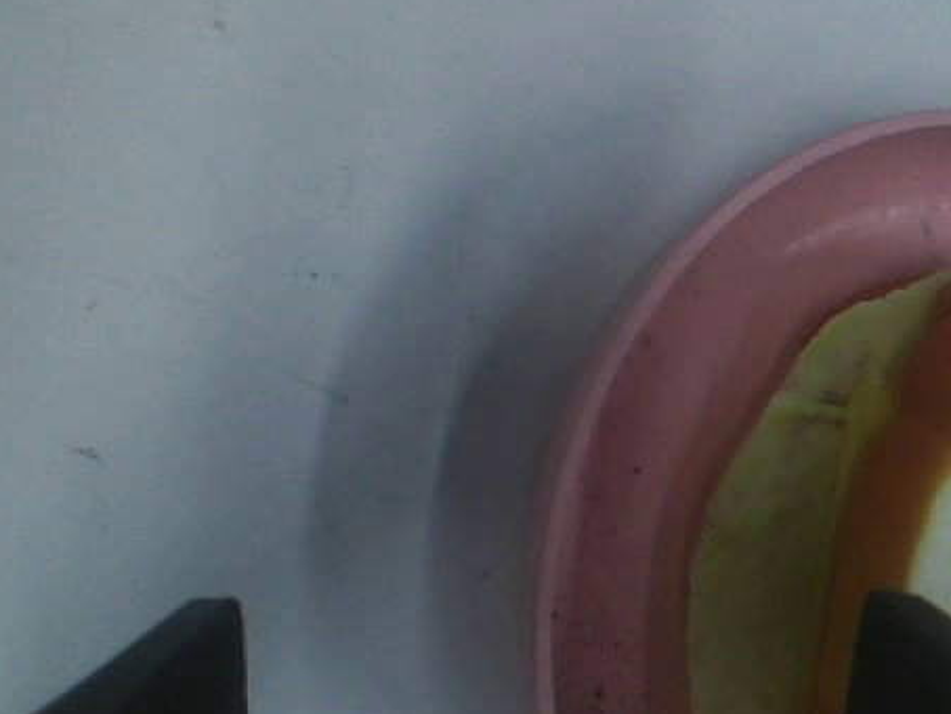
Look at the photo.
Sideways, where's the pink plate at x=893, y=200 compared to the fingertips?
The off-center distance of the pink plate from the gripper centerline is 76 millimeters to the right.

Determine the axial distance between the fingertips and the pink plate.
In the gripper's forward direction, the gap from the tips to the pink plate measures 122 millimeters.

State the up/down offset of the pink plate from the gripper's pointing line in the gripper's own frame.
The TCP, moving up or down in the tool frame to center on the pink plate, needs to go 32 millimeters up.

